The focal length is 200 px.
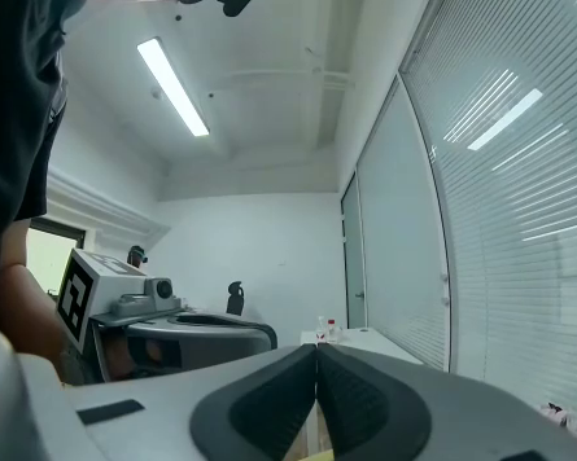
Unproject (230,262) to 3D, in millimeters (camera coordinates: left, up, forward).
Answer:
(857, -455, 2827)

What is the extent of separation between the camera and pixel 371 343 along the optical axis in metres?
1.061

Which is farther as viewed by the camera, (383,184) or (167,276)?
(167,276)

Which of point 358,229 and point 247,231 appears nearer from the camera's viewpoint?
point 358,229

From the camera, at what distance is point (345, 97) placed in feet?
7.218

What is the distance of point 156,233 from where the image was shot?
307.6 cm

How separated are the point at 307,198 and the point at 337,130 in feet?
3.814

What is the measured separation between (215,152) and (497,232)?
3.390 metres

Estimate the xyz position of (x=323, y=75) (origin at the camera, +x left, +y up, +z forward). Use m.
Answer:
(-0.341, 1.747, 1.892)

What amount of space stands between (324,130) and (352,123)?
3.422 ft

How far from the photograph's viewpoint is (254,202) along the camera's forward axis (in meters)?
2.996

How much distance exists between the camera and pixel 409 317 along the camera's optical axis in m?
0.883

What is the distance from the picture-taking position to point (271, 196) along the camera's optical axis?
2.991 meters

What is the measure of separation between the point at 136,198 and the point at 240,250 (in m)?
1.848

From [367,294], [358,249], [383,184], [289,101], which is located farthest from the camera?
[289,101]

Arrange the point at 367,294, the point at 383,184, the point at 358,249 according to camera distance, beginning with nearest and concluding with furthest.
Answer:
the point at 383,184 < the point at 367,294 < the point at 358,249

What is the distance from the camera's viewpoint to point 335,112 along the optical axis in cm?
257.7

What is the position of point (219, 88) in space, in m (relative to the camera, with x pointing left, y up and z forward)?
(0.893, 1.774, 2.176)

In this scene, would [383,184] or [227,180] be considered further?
[227,180]

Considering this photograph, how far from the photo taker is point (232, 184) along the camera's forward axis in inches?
122.81

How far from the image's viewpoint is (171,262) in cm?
293.1

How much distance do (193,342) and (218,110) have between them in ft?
10.143

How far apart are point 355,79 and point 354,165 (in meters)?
0.914
